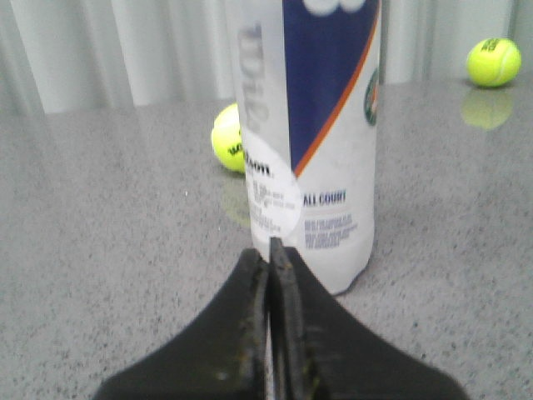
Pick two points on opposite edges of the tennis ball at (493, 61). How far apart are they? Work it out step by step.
Actual size ≈ 6.3 cm
Opposite edges: (493, 38), (493, 86)
Apparent size = 86 - 38 = 48 px
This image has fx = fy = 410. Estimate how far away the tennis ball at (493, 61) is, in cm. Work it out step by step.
Distance from the camera = focal length × actual size / apparent size = 410 × 6.3 / 48 = 53.8 cm
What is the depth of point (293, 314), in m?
0.083
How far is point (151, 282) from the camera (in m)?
0.269
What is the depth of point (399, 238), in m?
0.287
